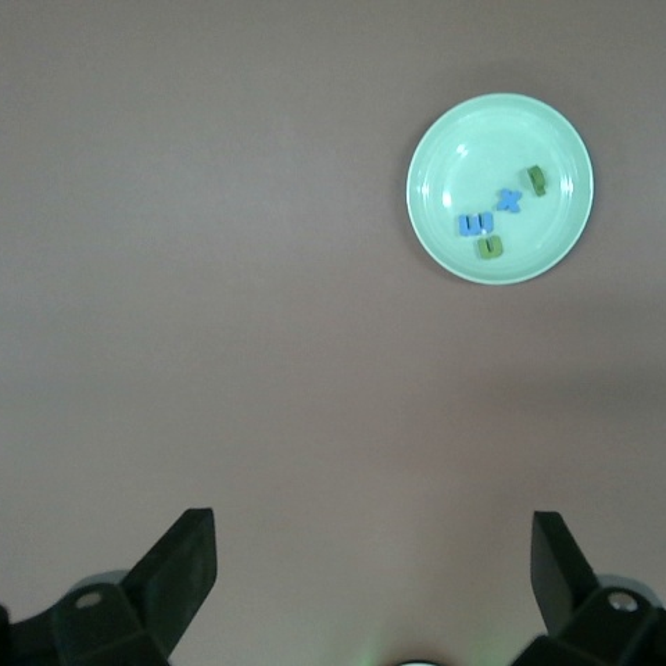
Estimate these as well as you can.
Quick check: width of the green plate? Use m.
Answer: Around 0.202 meters.
